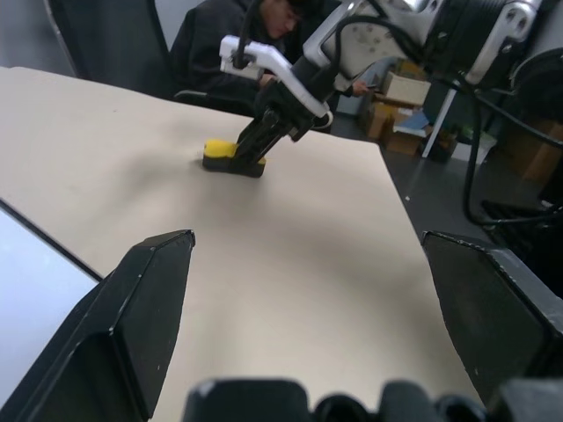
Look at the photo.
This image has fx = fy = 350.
The eraser at (224, 154) or pixel (215, 209): which one is nearer the camera? Reply in plain English.
Answer:
Pixel (215, 209) is nearer.
By what amount is pixel (332, 61) deeper than pixel (505, 269)? No need to be exact. Reply in plain English.
Answer:
Just about 9 inches.
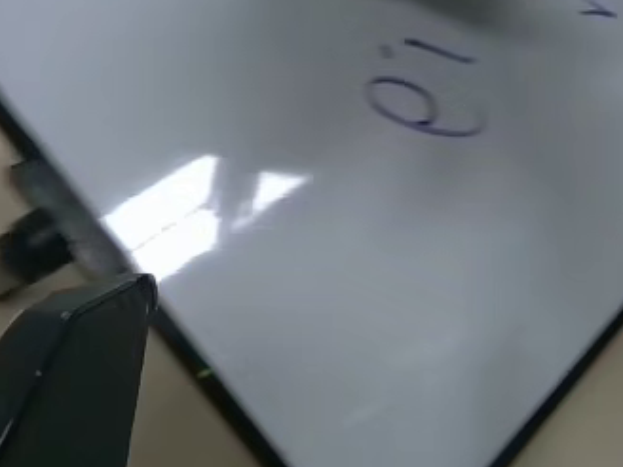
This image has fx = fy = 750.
The small black knob at (21, 255) or the looped scribble at (432, 92): which one is nearer the camera? Reply in plain English.
Answer:
The small black knob is nearer.
